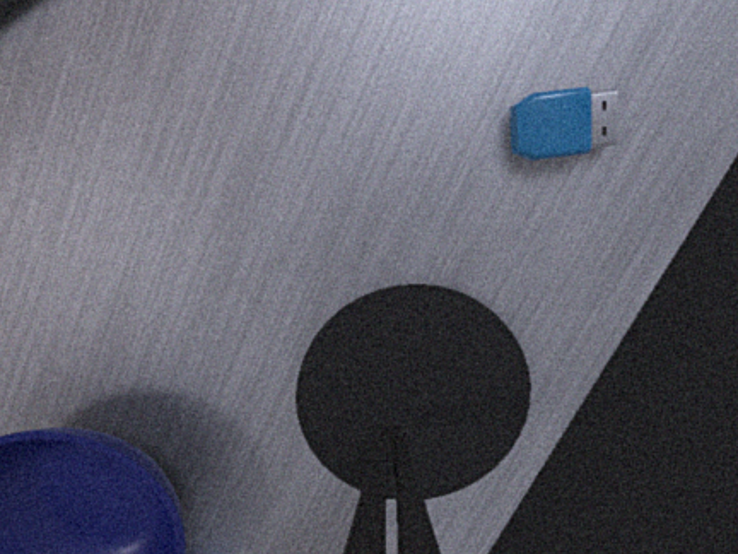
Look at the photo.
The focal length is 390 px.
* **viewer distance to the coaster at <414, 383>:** 156 millimeters
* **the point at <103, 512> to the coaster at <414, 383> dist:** 140 millimeters
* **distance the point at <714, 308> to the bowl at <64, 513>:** 1335 millimeters
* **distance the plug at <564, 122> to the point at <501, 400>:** 107 millimeters
